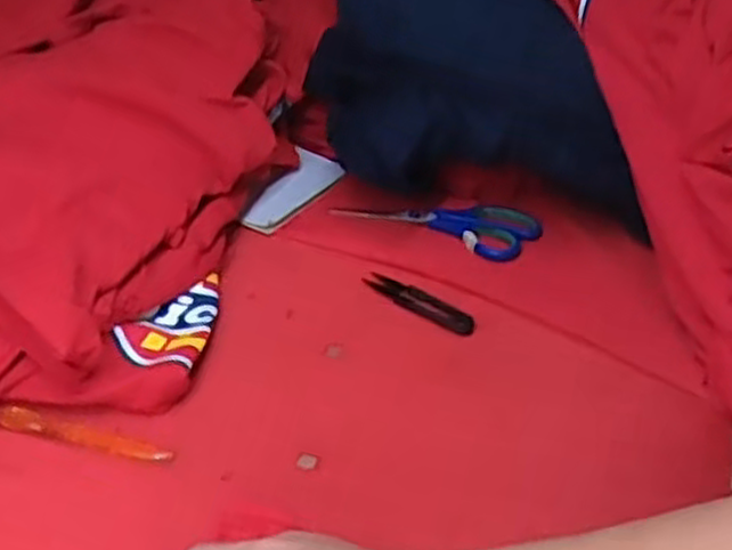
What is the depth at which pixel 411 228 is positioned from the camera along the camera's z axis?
749 mm

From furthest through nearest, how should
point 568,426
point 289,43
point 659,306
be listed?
point 289,43, point 659,306, point 568,426

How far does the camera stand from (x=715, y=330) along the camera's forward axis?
61.4 centimetres

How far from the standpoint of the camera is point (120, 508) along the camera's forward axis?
1.702 ft

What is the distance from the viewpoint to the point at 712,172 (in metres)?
0.60

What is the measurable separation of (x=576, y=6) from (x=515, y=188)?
0.16 meters

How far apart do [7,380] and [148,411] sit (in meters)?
0.09

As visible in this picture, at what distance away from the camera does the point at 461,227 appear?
75.0 centimetres

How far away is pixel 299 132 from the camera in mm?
829

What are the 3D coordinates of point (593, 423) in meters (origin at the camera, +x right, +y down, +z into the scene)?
(0.158, 0.104, 0.598)

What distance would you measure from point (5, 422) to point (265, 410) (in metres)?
0.16

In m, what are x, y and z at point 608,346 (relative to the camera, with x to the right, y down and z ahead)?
(0.184, 0.054, 0.647)

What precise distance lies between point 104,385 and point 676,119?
1.458 ft

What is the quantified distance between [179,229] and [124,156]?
0.07 m

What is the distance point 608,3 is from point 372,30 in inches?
7.75

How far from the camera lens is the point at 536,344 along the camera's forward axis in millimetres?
651

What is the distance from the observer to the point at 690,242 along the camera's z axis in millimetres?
629

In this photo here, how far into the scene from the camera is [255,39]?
0.77 metres

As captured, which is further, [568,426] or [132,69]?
[132,69]

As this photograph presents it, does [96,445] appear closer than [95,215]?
Yes

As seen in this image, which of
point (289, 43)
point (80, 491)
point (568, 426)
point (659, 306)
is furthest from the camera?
point (289, 43)

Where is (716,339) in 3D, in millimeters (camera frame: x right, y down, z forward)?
(255, 47, 613)

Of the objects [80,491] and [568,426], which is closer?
[80,491]
